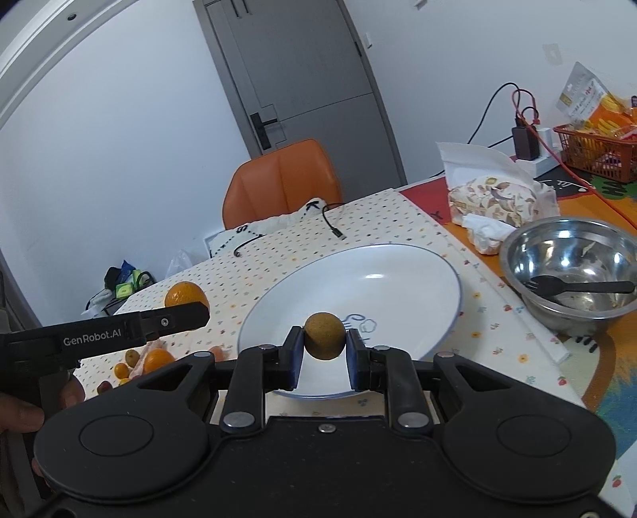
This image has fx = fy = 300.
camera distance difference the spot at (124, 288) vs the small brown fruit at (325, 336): 155.0 centimetres
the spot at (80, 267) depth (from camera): 175.9 centimetres
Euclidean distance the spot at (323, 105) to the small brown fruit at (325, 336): 180.6 centimetres
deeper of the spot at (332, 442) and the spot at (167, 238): the spot at (167, 238)
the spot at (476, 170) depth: 33.9 centimetres
